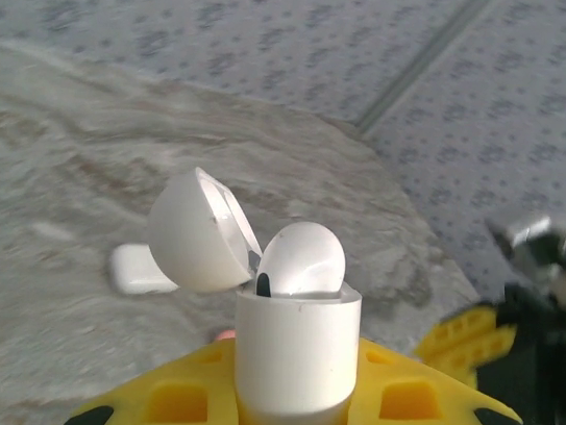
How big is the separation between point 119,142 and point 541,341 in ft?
1.35

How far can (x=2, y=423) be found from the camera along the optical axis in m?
0.24

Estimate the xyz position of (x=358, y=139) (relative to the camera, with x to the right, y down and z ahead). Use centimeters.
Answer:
(16.0, -15.6, 87.2)

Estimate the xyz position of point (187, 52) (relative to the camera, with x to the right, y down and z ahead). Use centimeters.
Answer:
(-13.7, -22.8, 57.9)

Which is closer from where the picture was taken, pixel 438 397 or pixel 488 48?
pixel 438 397

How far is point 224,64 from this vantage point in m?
0.63

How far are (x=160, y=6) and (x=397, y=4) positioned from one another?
423 mm

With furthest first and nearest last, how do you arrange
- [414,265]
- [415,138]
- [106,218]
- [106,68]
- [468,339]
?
[415,138] > [414,265] > [106,68] > [106,218] > [468,339]

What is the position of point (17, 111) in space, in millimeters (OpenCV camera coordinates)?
(-253, -96, 383)

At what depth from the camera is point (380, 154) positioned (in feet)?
3.11

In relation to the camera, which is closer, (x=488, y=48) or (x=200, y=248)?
(x=200, y=248)

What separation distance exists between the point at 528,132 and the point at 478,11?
0.26m

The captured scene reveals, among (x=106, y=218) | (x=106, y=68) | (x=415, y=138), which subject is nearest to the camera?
(x=106, y=218)

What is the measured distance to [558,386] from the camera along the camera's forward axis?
206 mm

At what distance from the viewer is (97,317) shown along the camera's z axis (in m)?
0.31

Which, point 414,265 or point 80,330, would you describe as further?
point 414,265

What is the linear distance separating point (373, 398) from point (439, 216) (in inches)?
34.10

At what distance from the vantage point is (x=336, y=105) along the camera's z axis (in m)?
0.87

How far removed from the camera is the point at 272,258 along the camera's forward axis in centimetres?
7.0

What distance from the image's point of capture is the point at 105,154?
0.42 metres

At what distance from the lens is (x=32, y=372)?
0.26 metres

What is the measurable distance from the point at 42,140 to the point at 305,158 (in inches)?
15.58

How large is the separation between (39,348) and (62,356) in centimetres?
1.6
